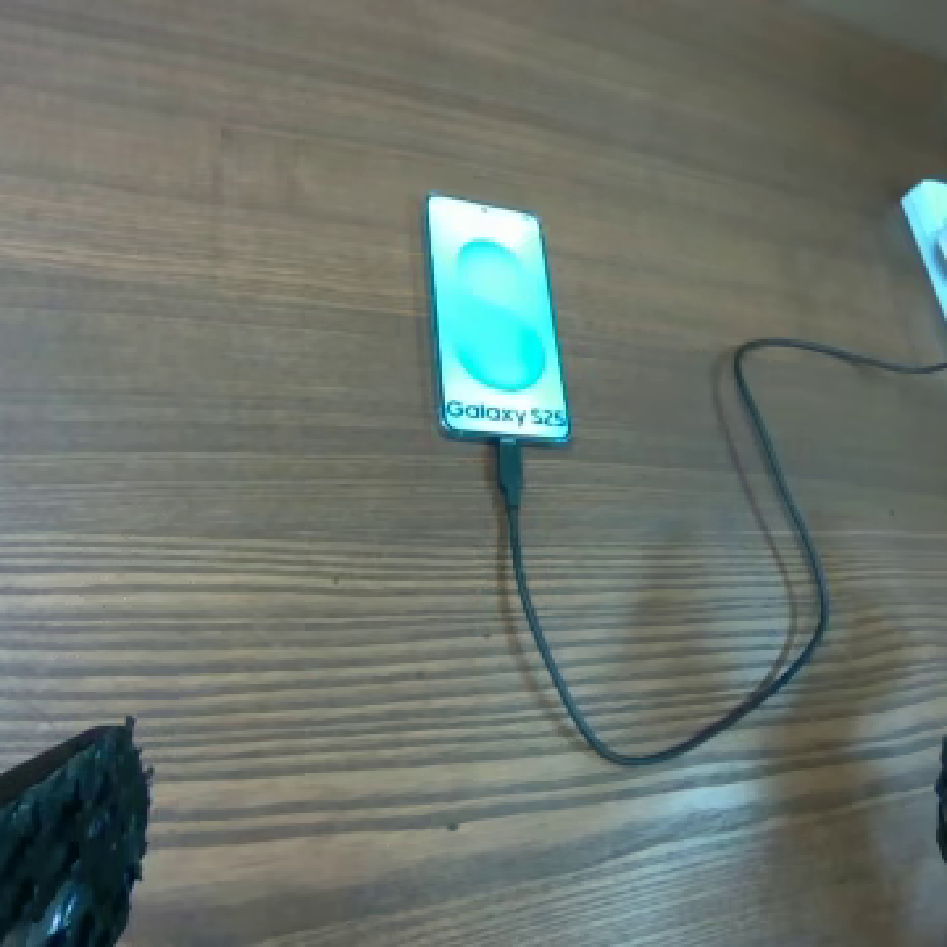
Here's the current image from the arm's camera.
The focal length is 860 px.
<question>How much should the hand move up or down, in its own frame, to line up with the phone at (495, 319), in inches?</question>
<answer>2.0 in down.</answer>
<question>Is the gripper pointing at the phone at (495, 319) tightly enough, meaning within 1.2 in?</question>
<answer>No.</answer>
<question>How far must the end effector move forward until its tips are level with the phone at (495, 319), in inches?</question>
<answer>14.5 in.</answer>
